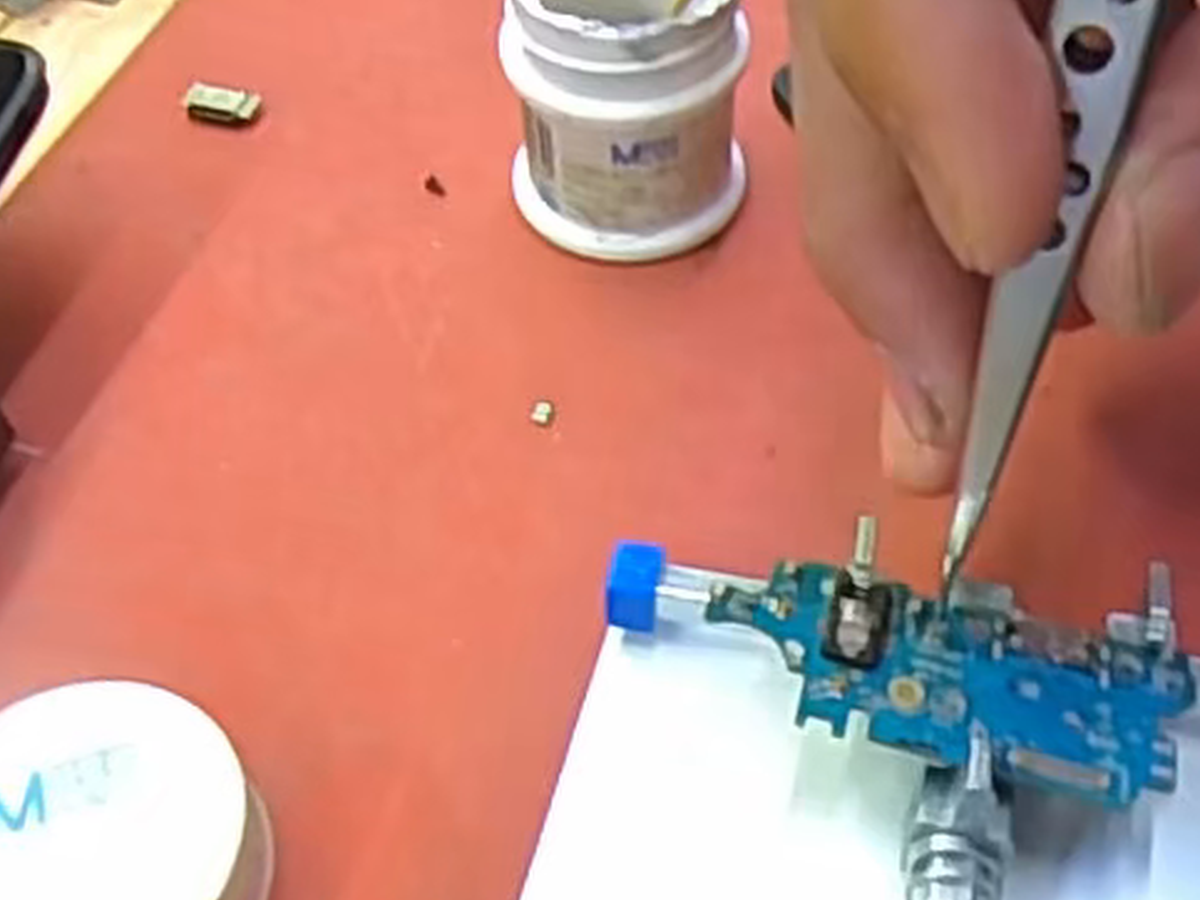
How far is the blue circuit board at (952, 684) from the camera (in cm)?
15.3
